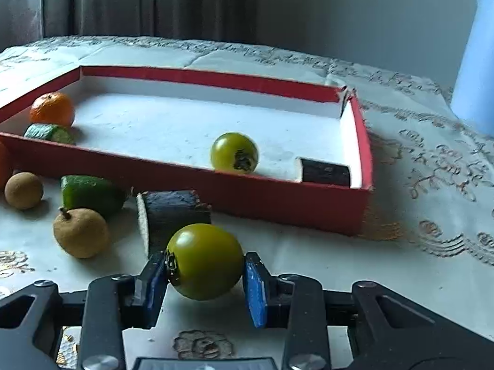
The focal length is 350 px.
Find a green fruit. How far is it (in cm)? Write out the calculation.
Position in the image: (206, 265)
Opposite edges: (203, 224), (209, 299)
Span in the image = sqrt((209 - 203)^2 + (299 - 224)^2) = 75 px
Physical span: about 2.9 cm
Distance = focal length * physical span / span in the image = 350 * 2.9 / 75 = 13.5 cm
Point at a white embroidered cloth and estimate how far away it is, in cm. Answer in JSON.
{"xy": [475, 229], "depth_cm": 20.9}
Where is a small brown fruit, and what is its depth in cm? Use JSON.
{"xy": [23, 191], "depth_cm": 21.2}
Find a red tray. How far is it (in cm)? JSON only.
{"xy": [250, 100], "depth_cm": 36.9}
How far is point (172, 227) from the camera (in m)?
0.176
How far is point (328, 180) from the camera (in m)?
0.203
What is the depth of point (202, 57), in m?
0.566
